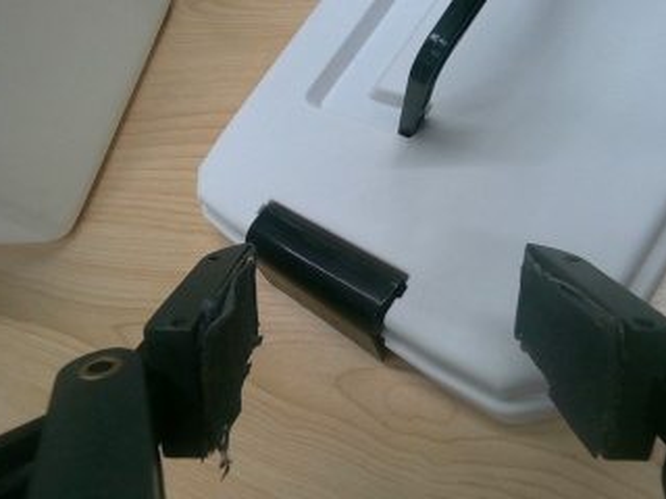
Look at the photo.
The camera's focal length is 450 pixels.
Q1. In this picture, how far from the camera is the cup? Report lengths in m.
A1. I can't find the cup in this picture.

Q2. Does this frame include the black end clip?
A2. Yes.

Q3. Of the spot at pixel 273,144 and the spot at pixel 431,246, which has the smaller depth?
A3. The spot at pixel 431,246.

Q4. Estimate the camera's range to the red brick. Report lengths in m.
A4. I don't see the red brick anywhere in the frame.

